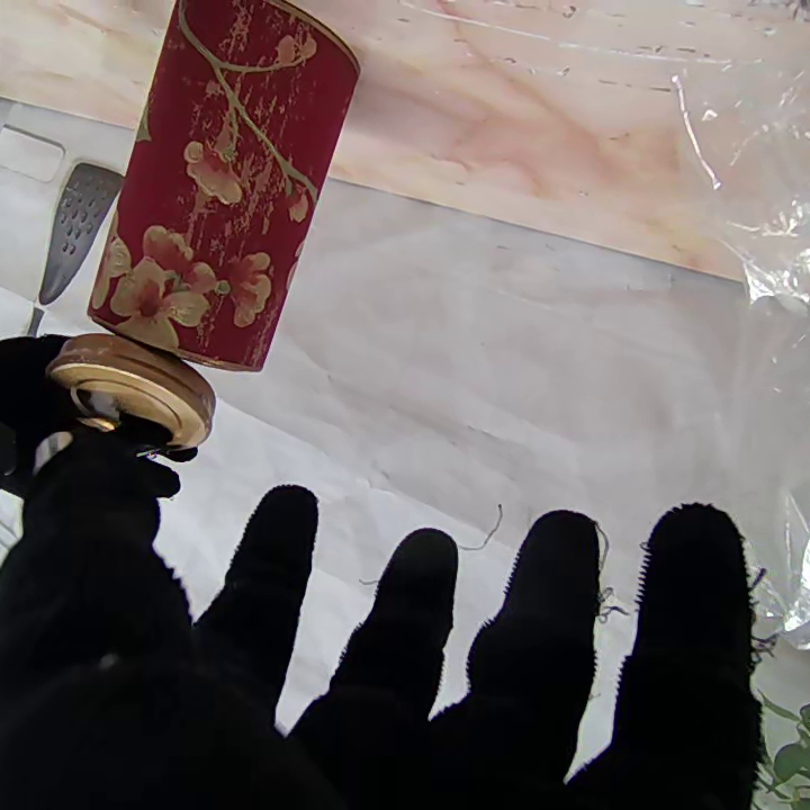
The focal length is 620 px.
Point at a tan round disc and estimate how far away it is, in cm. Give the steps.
Pixel: (160, 392)
Endpoints: (68, 342), (210, 423)
Apparent size = √((210 − 68)² + (423 − 342)²) = 163 px
Actual size ≈ 8.0 cm
Depth = focal length × actual size / apparent size = 620 × 8.0 / 163 = 30.4 cm
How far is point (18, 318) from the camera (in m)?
0.693
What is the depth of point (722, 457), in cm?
44.2
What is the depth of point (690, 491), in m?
0.446
